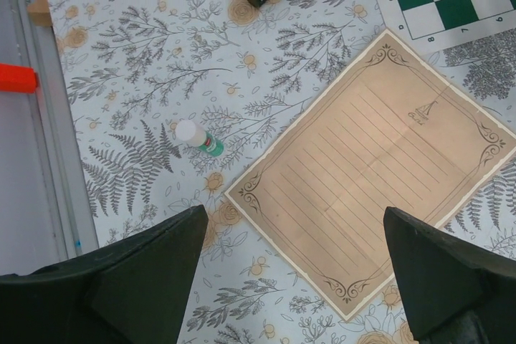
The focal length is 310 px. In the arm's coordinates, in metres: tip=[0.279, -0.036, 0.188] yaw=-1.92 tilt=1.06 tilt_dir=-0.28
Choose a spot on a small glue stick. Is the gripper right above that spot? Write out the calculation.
Small glue stick: at (190, 132)
Going straight down, the gripper lands at: (315, 223)
Error right in the picture: about -0.102 m
Error up in the picture: about 0.076 m
Picture right, in the arm's axes = (cos(yaw), sin(yaw)) = (cos(-1.92), sin(-1.92)) = (-0.342, -0.940)
Picture up, in the arm's axes = (-sin(yaw), cos(yaw)) = (0.940, -0.342)
Move = error right * picture right + error up * picture up = -0.102 * (-0.342, -0.940) + 0.076 * (0.940, -0.342) = (0.106, 0.070) m
New position = tip + move = (0.279, -0.036) + (0.106, 0.070) = (0.385, 0.034) m
Distance to move = sqrt(0.106^2 + 0.070^2) = 0.127 m
Lined up (within 0.02 m)? 0.127 >= 0.02, so no
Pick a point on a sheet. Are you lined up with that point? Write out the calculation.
Sheet: at (393, 143)
Going straight down, the gripper lands at: (315, 223)
Error right in the picture: about 0.082 m
Error up in the picture: about 0.083 m
Picture right, in the arm's axes = (cos(yaw), sin(yaw)) = (cos(-1.92), sin(-1.92)) = (-0.342, -0.940)
Picture up, in the arm's axes = (-sin(yaw), cos(yaw)) = (0.940, -0.342)
Move = error right * picture right + error up * picture up = 0.082 * (-0.342, -0.940) + 0.083 * (0.940, -0.342) = (0.050, -0.105) m
New position = tip + move = (0.279, -0.036) + (0.050, -0.105) = (0.329, -0.141) m
Distance to move = sqrt(0.050^2 + (-0.105)^2) = 0.116 m
Lined up (within 0.02 m)? 0.116 >= 0.02, so no
